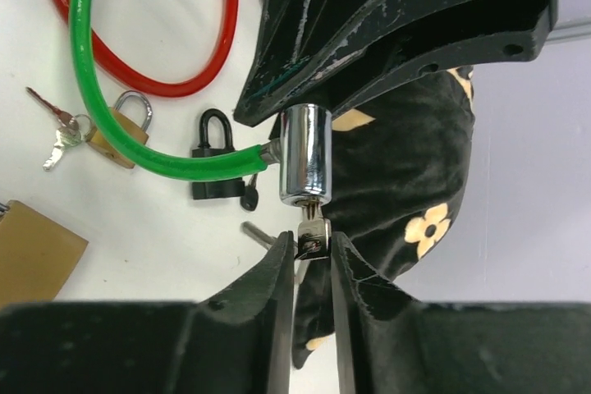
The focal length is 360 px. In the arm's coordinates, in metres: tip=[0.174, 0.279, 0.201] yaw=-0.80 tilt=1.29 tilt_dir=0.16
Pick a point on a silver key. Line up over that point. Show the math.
Silver key: pixel (312, 233)
Going straight down, the gripper lands at: (59, 224)
Offset right in the image ≈ -0.008 m (as if seen from straight overhead; perspective puts the point's pixel right of the landing spot)
Offset up in the image ≈ 0.002 m
Image right, in the arm's axes = (cos(yaw), sin(yaw)) = (cos(-0.80), sin(-0.80)) = (0.697, -0.717)
Image up, in the arm's axes = (-sin(yaw), cos(yaw)) = (0.717, 0.697)
Move = offset right · image right + offset up · image up = -0.008 · (0.697, -0.717) + 0.002 · (0.717, 0.697) = (-0.004, 0.007) m
Goal = tip + move = (0.174, 0.279) + (-0.004, 0.007) = (0.170, 0.286) m
Length of the move = √((-0.004)² + 0.007²) = 0.008 m
Lined up before the move (within 0.02 m)? 0.008 < 0.02, so yes
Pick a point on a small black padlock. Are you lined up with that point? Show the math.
Small black padlock: pixel (217, 190)
Going straight down, the gripper lands at: (59, 224)
Offset right in the image ≈ 0.121 m
Offset up in the image ≈ 0.027 m
Image right, in the arm's axes = (cos(yaw), sin(yaw)) = (cos(-0.80), sin(-0.80)) = (0.697, -0.717)
Image up, in the arm's axes = (-sin(yaw), cos(yaw)) = (0.717, 0.697)
Move = offset right · image right + offset up · image up = 0.121 · (0.697, -0.717) + 0.027 · (0.717, 0.697) = (0.104, -0.068) m
Goal = tip + move = (0.174, 0.279) + (0.104, -0.068) = (0.278, 0.211) m
Length of the move = √(0.104² + (-0.068)²) = 0.124 m
Lined up (within 0.02 m)? 0.124 ≥ 0.02, so no
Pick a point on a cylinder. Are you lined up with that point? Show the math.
Cylinder: pixel (305, 157)
Going straight down, the gripper lands at: (59, 224)
Offset right in the image ≈ -0.011 m (as if seen from straight overhead; perspective puts the point's pixel right of the landing spot)
Offset up in the image ≈ 0.033 m
Image right, in the arm's axes = (cos(yaw), sin(yaw)) = (cos(-0.80), sin(-0.80)) = (0.697, -0.717)
Image up, in the arm's axes = (-sin(yaw), cos(yaw)) = (0.717, 0.697)
Move = offset right · image right + offset up · image up = -0.011 · (0.697, -0.717) + 0.033 · (0.717, 0.697) = (0.016, 0.031) m
Goal = tip + move = (0.174, 0.279) + (0.016, 0.031) = (0.190, 0.310) m
Length of the move = √(0.016² + 0.031²) = 0.035 m
Lined up (within 0.02 m)? 0.035 ≥ 0.02, so no
